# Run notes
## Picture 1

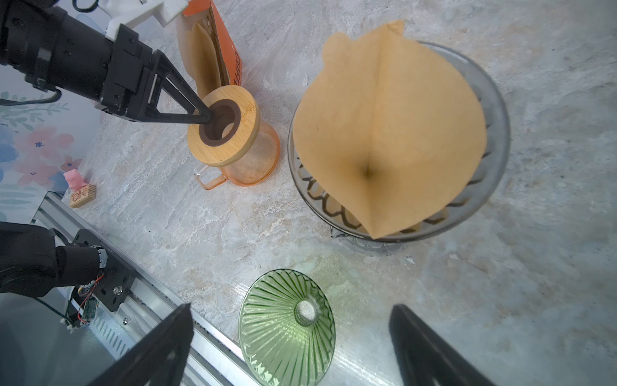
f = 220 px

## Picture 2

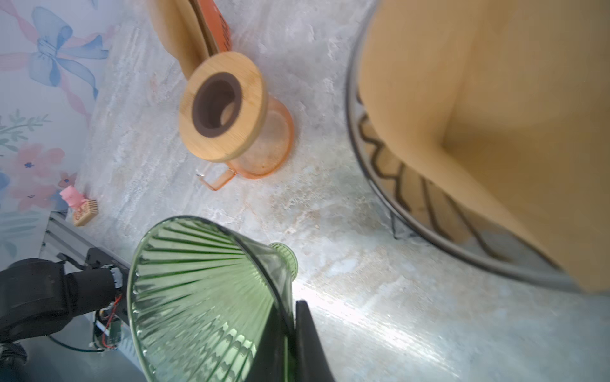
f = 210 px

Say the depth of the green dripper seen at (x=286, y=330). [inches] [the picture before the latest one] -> 9.8 inches
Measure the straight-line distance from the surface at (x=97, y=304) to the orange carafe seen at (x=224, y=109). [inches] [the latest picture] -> 14.2 inches
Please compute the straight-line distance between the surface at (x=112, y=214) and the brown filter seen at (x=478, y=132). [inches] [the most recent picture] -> 21.4 inches
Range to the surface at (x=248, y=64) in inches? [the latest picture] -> 7.7 inches
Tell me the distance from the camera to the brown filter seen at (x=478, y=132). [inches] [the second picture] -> 4.3 inches
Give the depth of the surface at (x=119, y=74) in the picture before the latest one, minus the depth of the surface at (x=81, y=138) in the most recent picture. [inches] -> -14.0 inches
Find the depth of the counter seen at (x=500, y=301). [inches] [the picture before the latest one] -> 8.4 inches
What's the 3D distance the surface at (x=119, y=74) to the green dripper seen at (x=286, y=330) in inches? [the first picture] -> 11.4 inches
